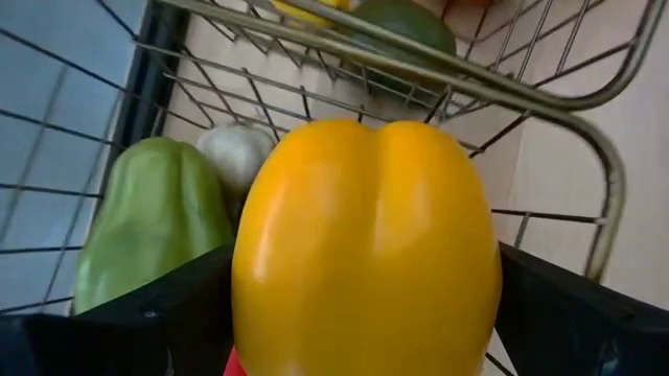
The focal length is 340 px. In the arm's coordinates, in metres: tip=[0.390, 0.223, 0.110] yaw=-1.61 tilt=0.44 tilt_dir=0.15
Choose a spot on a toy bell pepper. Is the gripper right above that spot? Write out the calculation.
Toy bell pepper: pixel (368, 266)
Spot straight below the gripper: (368, 250)
Error right in the picture ≈ 0.000 m
Error up in the picture ≈ -0.001 m
Picture right, in the arm's axes = (cos(yaw), sin(yaw)) = (cos(-1.61), sin(-1.61)) = (-0.039, -0.999)
Picture up, in the arm's axes = (-sin(yaw), cos(yaw)) = (0.999, -0.039)
Move = error right · picture right + error up · picture up = 0.000 · (-0.039, -0.999) + (-0.001) · (0.999, -0.039) = (-0.001, 0.000) m
Target = tip + move = (0.390, 0.223) + (-0.001, 0.000) = (0.389, 0.223) m
Length of the move = √((-0.001)² + 0.000²) = 0.001 m
Lined up (within 0.02 m)? 0.001 < 0.02, so yes
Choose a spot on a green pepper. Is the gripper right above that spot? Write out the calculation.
Green pepper: pixel (161, 225)
Spot straight below the gripper: (368, 250)
Error right in the picture ≈ -0.090 m
Error up in the picture ≈ 0.007 m
Picture right, in the arm's axes = (cos(yaw), sin(yaw)) = (cos(-1.61), sin(-1.61)) = (-0.039, -0.999)
Picture up, in the arm's axes = (-sin(yaw), cos(yaw)) = (0.999, -0.039)
Move = error right · picture right + error up · picture up = -0.090 · (-0.039, -0.999) + 0.007 · (0.999, -0.039) = (0.011, 0.090) m
Target = tip + move = (0.390, 0.223) + (0.011, 0.090) = (0.401, 0.313) m
Length of the move = √(0.011² + 0.090²) = 0.091 m
Lined up (within 0.02 m)? 0.091 ≥ 0.02, so no
